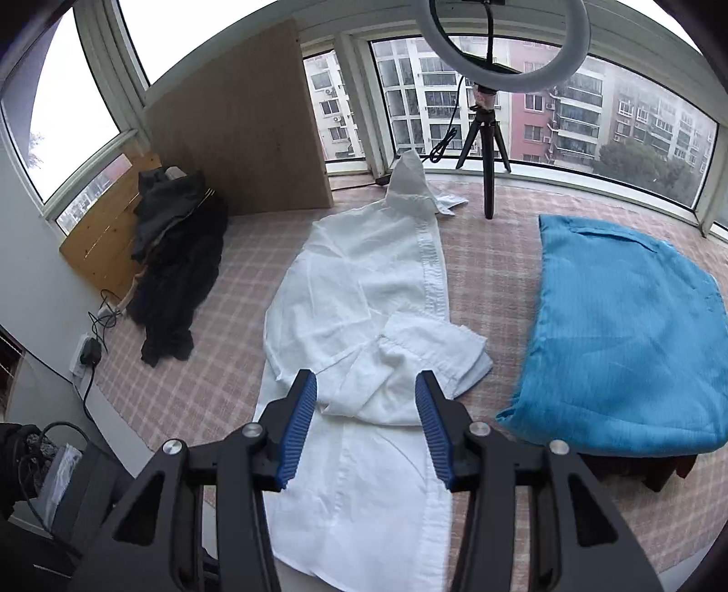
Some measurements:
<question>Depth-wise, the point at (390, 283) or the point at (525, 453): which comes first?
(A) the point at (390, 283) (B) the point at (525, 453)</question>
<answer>(B)</answer>
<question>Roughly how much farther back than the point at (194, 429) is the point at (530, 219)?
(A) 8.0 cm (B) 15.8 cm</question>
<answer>(A)</answer>
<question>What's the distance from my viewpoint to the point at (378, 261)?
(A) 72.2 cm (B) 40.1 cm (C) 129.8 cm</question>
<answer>(B)</answer>
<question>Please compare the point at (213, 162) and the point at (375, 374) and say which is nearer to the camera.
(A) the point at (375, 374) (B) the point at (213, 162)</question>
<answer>(A)</answer>
